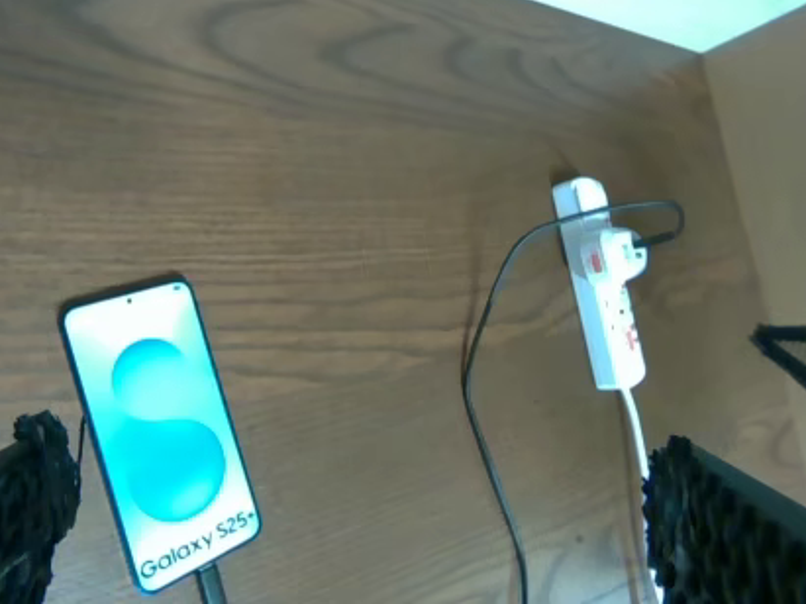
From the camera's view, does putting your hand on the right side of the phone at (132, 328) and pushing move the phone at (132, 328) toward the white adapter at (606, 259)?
No.
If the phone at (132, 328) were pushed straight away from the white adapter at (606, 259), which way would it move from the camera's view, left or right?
Left.
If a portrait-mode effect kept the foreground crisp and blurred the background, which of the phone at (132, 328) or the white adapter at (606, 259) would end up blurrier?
The white adapter.
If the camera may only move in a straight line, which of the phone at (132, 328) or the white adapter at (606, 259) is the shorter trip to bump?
The phone.
